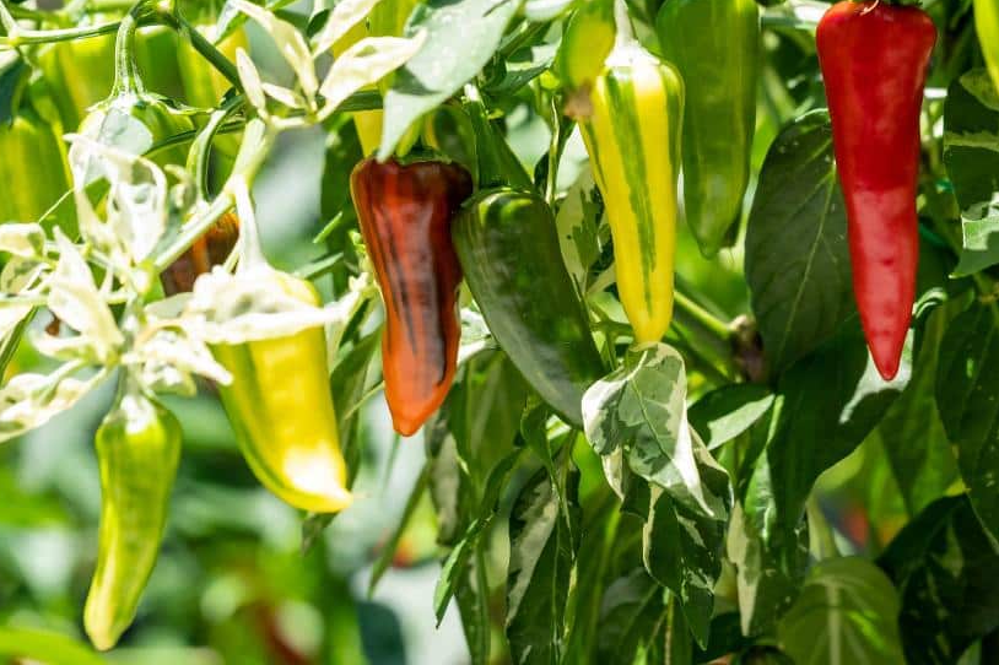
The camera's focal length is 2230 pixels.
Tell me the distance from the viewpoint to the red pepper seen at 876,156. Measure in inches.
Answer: The red pepper seen at 876,156 sits about 21.8 in away.
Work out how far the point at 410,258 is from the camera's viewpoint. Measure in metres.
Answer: About 0.554 m from the camera.
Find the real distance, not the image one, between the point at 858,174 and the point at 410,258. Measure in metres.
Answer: roughly 0.113 m
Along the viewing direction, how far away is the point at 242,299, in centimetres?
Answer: 50.5 cm, roughly.
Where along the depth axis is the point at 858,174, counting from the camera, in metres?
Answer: 0.556 m, roughly.
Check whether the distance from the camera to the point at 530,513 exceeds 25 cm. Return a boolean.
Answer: True
